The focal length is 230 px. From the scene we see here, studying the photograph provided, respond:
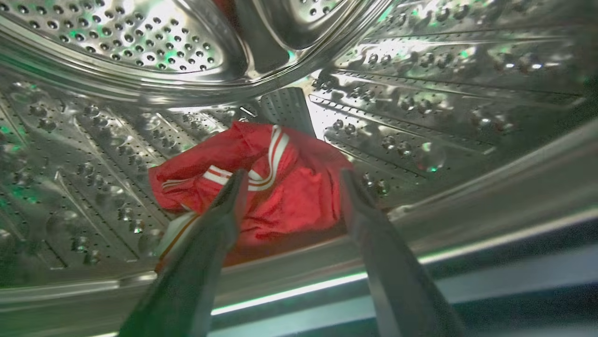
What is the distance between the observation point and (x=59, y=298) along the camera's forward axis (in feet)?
0.390

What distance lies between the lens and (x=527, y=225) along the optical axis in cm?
9.3

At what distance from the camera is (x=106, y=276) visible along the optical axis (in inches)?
5.49

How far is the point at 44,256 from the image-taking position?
5.28 inches
